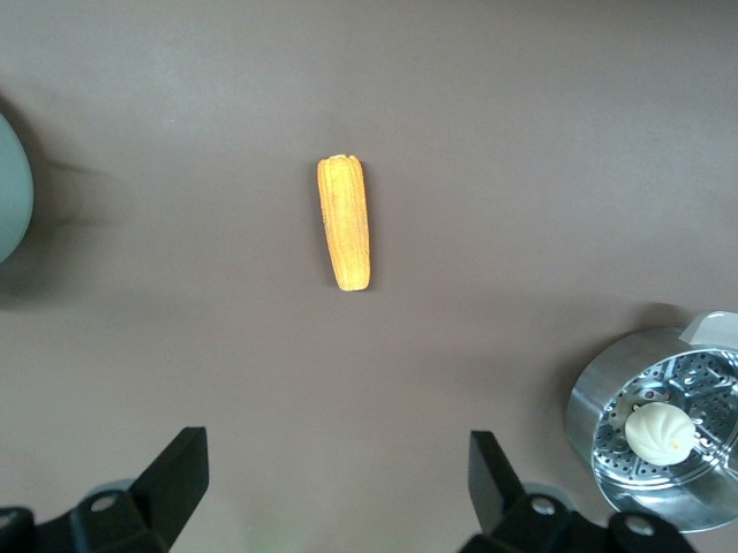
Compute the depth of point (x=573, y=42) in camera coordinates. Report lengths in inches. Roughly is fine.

19 in.

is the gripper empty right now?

yep, looks empty

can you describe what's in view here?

a robot gripper's two black fingers reach in from the bottom of the frame over a plain grey surface. a yellow corn cob lies near the middle, and a metal steamer-like pot at the right holds a white bun. part of a rounded pale teal object shows at the left edge.

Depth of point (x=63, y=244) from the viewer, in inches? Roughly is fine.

22 in.

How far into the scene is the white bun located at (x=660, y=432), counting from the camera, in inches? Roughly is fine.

21 in.

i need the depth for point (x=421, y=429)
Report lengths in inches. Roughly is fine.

24 in.

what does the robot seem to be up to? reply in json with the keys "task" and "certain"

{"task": "possibly moving food items into or out of the metal pot", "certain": false}

